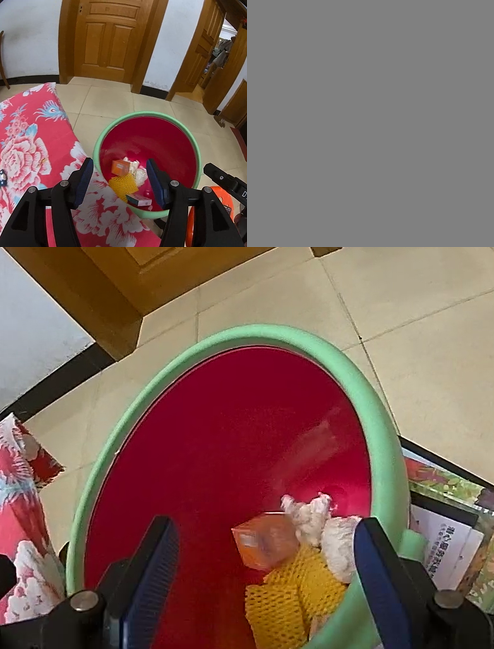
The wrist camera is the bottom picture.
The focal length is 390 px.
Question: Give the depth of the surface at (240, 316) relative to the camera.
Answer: 123.9 cm

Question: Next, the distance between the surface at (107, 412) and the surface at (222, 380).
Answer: 117.2 cm

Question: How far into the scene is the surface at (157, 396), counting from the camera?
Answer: 30.8 cm

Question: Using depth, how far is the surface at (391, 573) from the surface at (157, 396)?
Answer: 25.7 cm

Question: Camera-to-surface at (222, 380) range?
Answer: 29.9 cm

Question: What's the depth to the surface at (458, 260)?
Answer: 89.3 cm

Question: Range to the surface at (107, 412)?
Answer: 135.9 cm

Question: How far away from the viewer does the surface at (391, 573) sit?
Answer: 8.6 cm

